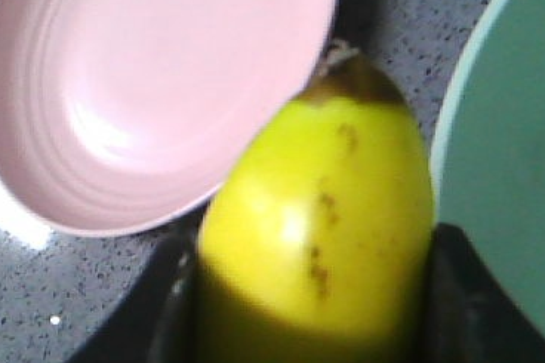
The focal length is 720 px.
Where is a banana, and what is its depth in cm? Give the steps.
Position in the image: (313, 243)
Opposite edges: (197, 246), (424, 267)
Size in the image = √((424 − 197)² + (267 − 246)²) = 228 px
Actual size ≈ 3.2 cm
Depth = focal length × actual size / size in the image = 720 × 3.2 / 228 = 10.1 cm
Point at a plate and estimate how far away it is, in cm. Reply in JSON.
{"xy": [162, 11], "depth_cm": 34.8}
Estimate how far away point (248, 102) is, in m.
0.30
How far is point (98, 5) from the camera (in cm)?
37.1
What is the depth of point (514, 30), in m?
0.17
